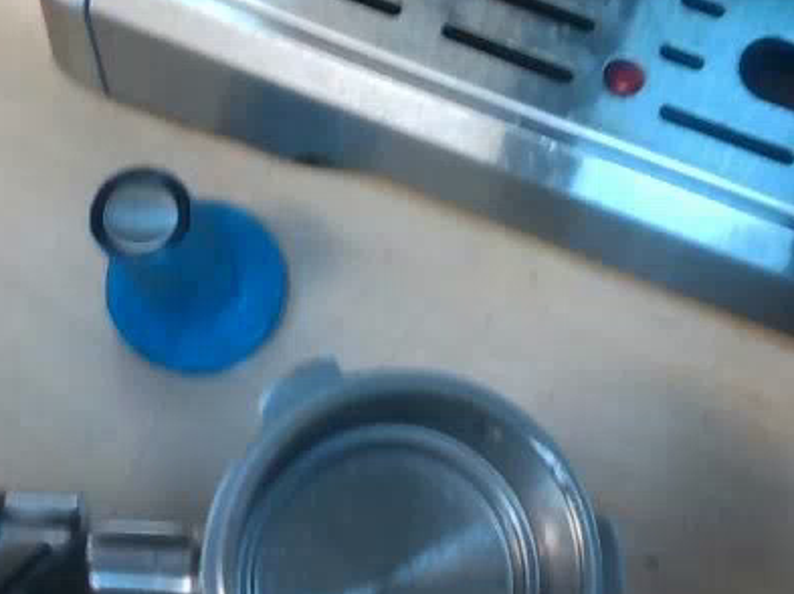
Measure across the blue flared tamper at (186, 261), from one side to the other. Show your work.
True size ≈ 4.9 cm
Opposite edges: (141, 357), (215, 200)
Size in pixels = √((215 - 141)² + (357 - 200)²) = 174 px
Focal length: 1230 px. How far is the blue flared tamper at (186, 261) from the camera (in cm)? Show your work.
Distance = focal length · true size / size in pixels = 1230 · 4.9 / 174 = 34.6 cm
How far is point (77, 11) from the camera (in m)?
0.327
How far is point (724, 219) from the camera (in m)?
0.310
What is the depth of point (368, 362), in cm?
35.5
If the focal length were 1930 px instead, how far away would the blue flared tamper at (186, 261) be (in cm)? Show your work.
Distance = focal length · true size / size in pixels = 1930 · 4.9 / 174 = 54.4 cm
